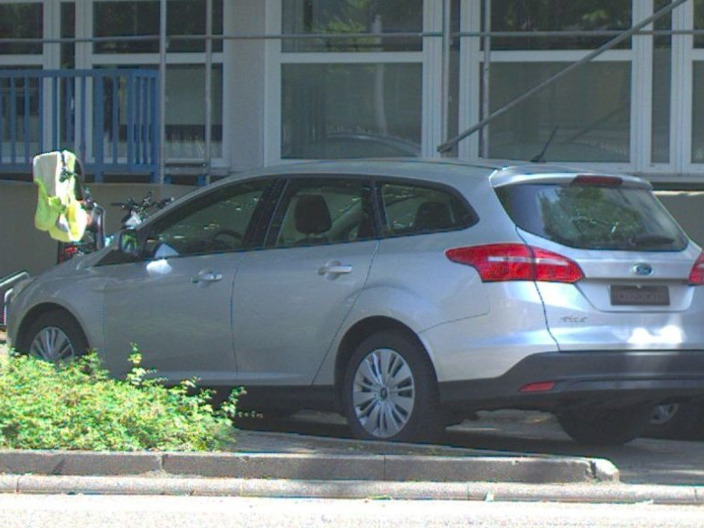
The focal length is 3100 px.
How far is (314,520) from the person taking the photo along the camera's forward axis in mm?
13360

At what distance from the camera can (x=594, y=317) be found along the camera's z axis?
1490 centimetres

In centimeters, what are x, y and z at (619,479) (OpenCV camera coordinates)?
(120, 96, 1388)

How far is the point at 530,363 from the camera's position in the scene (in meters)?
14.8

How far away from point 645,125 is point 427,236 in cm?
897

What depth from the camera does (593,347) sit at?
14.9 meters

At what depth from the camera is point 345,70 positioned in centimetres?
2559

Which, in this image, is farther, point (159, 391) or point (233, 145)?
point (233, 145)

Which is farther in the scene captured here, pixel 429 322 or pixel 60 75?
pixel 60 75

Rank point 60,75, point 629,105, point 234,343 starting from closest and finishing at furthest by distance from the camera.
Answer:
1. point 234,343
2. point 629,105
3. point 60,75

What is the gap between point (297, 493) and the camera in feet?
45.6

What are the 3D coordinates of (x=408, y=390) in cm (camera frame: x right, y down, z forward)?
(28, 62, 1532)

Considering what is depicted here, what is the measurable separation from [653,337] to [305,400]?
6.22 ft

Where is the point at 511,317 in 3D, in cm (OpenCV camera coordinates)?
(77, 26, 1488)

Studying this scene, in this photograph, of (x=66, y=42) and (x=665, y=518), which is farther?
(x=66, y=42)

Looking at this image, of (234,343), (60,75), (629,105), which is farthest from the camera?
(60,75)

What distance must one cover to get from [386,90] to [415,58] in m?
1.90

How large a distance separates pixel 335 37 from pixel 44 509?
12932 mm

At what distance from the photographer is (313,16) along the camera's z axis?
1024 inches

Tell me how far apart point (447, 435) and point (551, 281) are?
914 mm

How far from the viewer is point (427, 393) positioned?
1522cm

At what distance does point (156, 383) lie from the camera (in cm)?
1674

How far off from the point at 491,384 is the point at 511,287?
48 cm
